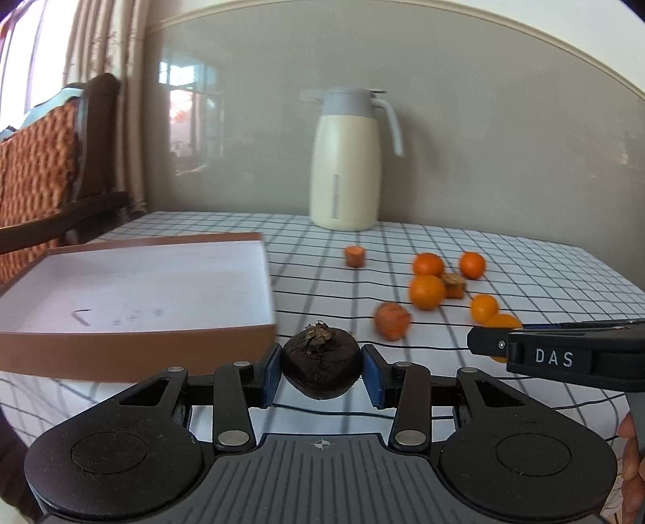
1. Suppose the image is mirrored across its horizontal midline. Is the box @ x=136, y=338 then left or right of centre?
left
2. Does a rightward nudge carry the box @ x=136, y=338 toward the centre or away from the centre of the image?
toward the centre
